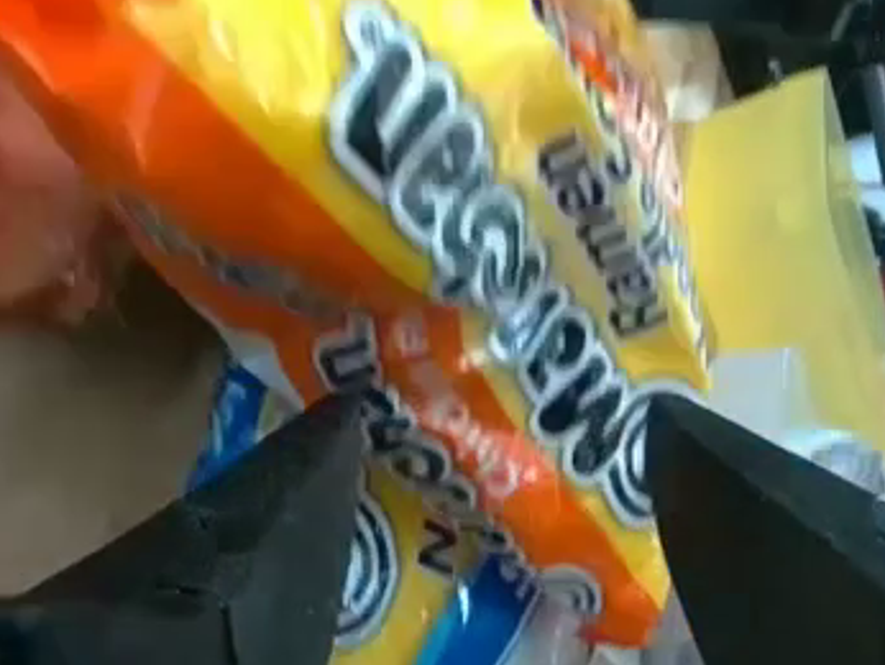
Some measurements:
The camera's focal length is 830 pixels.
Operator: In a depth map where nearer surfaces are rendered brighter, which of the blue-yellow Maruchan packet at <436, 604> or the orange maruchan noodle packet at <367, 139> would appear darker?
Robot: the blue-yellow Maruchan packet
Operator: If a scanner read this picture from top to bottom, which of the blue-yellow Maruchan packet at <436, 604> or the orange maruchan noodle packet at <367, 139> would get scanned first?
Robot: the orange maruchan noodle packet
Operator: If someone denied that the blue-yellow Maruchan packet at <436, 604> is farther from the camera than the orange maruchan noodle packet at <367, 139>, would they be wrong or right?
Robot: wrong
